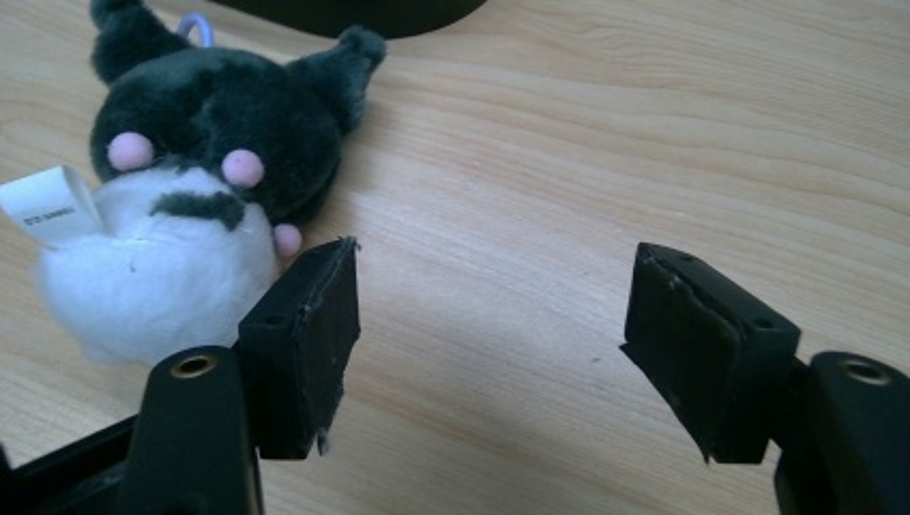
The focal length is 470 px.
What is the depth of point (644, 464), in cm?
14.2
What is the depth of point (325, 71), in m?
0.160
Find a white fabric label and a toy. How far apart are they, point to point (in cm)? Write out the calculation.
White fabric label: at (48, 209), depth ≈ 9.9 cm
Toy: at (187, 204), depth ≈ 11.3 cm
Gap in the image plane ≈ 2.2 cm
Depth gap = 11.3 − 9.9 = 1.4 cm
Straight-line distance = √(gap in the image plane² + depth gap²) = √(2.2² + 1.4²) = 2.6 cm
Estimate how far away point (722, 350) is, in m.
0.071
